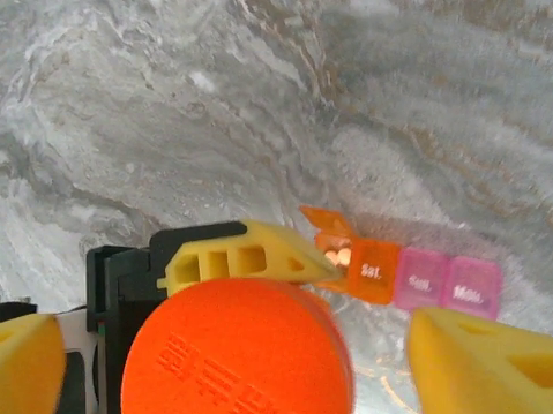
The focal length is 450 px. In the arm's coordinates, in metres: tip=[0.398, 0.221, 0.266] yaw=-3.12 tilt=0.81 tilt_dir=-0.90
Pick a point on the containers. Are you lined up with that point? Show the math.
Containers: pixel (413, 277)
Where the gripper would land if lowered vertically: (236, 332)
Error right in the image ≈ -0.009 m (measured parallel to the ground, though from here the point appears right of the landing spot)
Error up in the image ≈ -0.006 m (measured parallel to the ground, though from here the point appears above the landing spot)
Image right, in the arm's axes = (cos(yaw), sin(yaw)) = (cos(-3.12), sin(-3.12)) = (-1.000, -0.022)
Image up, in the arm's axes = (-sin(yaw), cos(yaw)) = (0.022, -1.000)
Move = error right × image right + error up × image up = -0.009 × (-1.000, -0.022) + (-0.006) × (0.022, -1.000) = (0.009, 0.006) m
Goal = tip + move = (0.398, 0.221) + (0.009, 0.006) = (0.407, 0.227) m
Distance to move = √(0.009² + 0.006²) = 0.011 m
Lined up (within 0.02 m)? 0.011 < 0.02, so yes
